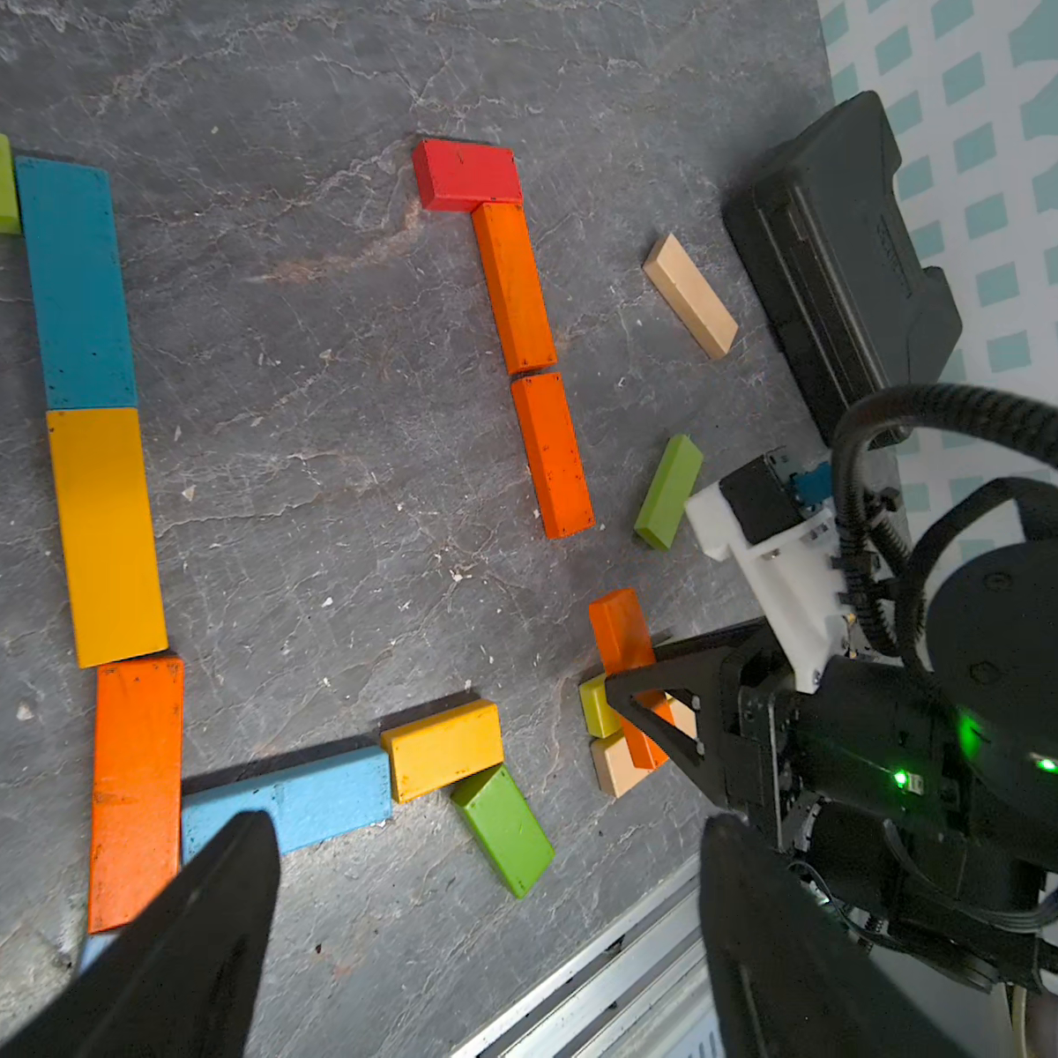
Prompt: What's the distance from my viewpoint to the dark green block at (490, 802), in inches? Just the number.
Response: 11.8

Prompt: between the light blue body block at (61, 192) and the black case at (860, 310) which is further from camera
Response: black case

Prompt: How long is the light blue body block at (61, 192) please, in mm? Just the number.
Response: 90

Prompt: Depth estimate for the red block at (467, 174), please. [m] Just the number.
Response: 0.328

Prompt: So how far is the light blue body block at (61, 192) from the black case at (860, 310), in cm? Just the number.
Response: 51.1

